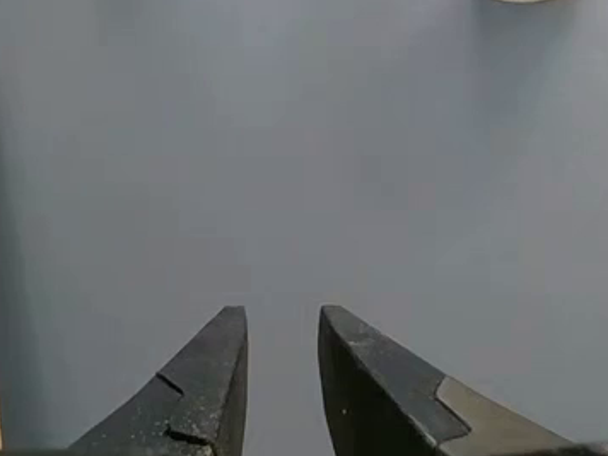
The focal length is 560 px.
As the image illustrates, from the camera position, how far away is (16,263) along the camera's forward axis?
0.33 meters

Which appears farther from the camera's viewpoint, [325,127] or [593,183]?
[325,127]

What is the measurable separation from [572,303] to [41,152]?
34.2 centimetres

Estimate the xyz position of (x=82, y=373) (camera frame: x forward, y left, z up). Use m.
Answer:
(0.273, 0.114, -0.075)

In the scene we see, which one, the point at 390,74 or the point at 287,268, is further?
the point at 390,74

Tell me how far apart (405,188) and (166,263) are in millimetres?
135

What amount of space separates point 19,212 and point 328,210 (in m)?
0.21

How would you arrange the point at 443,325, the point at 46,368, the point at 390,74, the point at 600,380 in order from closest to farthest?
the point at 600,380, the point at 443,325, the point at 46,368, the point at 390,74

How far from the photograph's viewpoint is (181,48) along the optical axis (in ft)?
1.36

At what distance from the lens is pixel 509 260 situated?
263 mm

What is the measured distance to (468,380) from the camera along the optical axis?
0.772 ft

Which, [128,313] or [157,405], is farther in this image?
[128,313]

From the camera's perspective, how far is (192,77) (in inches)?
15.46

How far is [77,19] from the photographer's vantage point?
47.7cm

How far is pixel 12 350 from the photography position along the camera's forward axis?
0.948 feet

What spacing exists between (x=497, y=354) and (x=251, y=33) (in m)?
0.28

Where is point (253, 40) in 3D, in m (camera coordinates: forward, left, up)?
(0.402, 0.037, 0.135)

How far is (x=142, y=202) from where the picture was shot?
0.33 metres

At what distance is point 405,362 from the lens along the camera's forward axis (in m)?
0.08

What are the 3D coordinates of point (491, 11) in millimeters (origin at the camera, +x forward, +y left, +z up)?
(363, -115, 135)

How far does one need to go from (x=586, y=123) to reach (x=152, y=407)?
29.3 cm

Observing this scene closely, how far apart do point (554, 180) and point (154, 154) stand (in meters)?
0.23

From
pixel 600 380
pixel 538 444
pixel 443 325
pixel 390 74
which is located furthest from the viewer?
pixel 390 74
